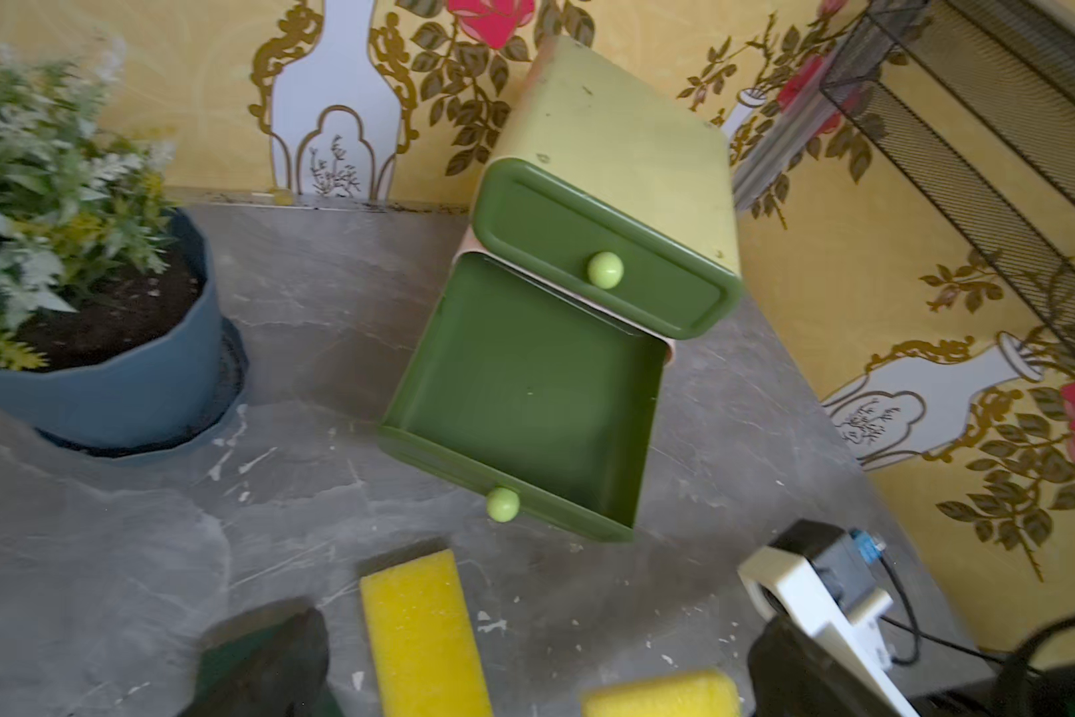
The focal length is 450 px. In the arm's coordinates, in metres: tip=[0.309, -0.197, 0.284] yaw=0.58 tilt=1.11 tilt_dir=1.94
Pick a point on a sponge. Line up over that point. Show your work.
Sponge: pixel (436, 705)
Where the gripper would land: (377, 690)
Offset right in the picture ≈ 0.039 m
Offset up in the picture ≈ -0.008 m
Picture right, in the arm's axes = (cos(yaw), sin(yaw)) = (cos(0.58), sin(0.58)) = (0.836, 0.548)
Picture up, in the arm's axes = (-sin(yaw), cos(yaw)) = (-0.548, 0.836)
Move = offset right × picture right + offset up × picture up = 0.039 × (0.836, 0.548) + (-0.008) × (-0.548, 0.836) = (0.037, 0.015) m
Target = tip + move = (0.309, -0.197) + (0.037, 0.015) = (0.346, -0.182) m
Distance to move = √(0.037² + 0.015²) = 0.040 m
Already lined up (within 0.02 m)? 0.040 ≥ 0.02, so no
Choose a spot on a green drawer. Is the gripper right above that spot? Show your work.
Green drawer: pixel (542, 223)
Where the gripper would land: (377, 690)
Offset right in the picture ≈ 0.040 m
Offset up in the picture ≈ 0.242 m
Picture right, in the arm's axes = (cos(yaw), sin(yaw)) = (cos(0.58), sin(0.58)) = (0.836, 0.548)
Picture up, in the arm's axes = (-sin(yaw), cos(yaw)) = (-0.548, 0.836)
Move = offset right × picture right + offset up × picture up = 0.040 × (0.836, 0.548) + 0.242 × (-0.548, 0.836) = (-0.099, 0.224) m
Target = tip + move = (0.309, -0.197) + (-0.099, 0.224) = (0.210, 0.027) m
Distance to move = √((-0.099)² + 0.224²) = 0.245 m
Lined up (within 0.02 m)? 0.245 ≥ 0.02, so no
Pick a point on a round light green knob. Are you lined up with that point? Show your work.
Round light green knob: pixel (604, 264)
Where the gripper would land: (377, 690)
Offset right in the picture ≈ 0.086 m
Offset up in the picture ≈ 0.225 m
Picture right, in the arm's axes = (cos(yaw), sin(yaw)) = (cos(0.58), sin(0.58)) = (0.836, 0.548)
Picture up, in the arm's axes = (-sin(yaw), cos(yaw)) = (-0.548, 0.836)
Move = offset right × picture right + offset up × picture up = 0.086 × (0.836, 0.548) + 0.225 × (-0.548, 0.836) = (-0.051, 0.235) m
Target = tip + move = (0.309, -0.197) + (-0.051, 0.235) = (0.258, 0.038) m
Distance to move = √((-0.051)² + 0.235²) = 0.240 m
Lined up (within 0.02 m)? 0.240 ≥ 0.02, so no
